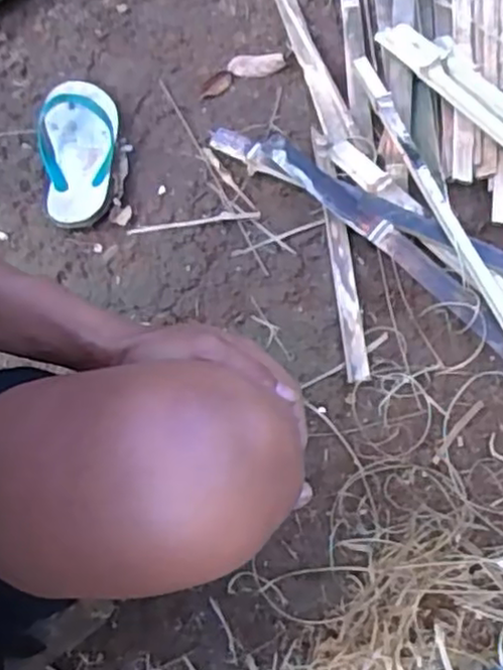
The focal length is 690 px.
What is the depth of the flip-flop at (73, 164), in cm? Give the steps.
Edges: (78, 81), (78, 229)
Physical size ≈ 20.3 cm
Size in the image = 229 − 81 = 148 px
Depth = focal length × physical size ÷ size in the image = 690 × 20.3 ÷ 148 = 94.6 cm
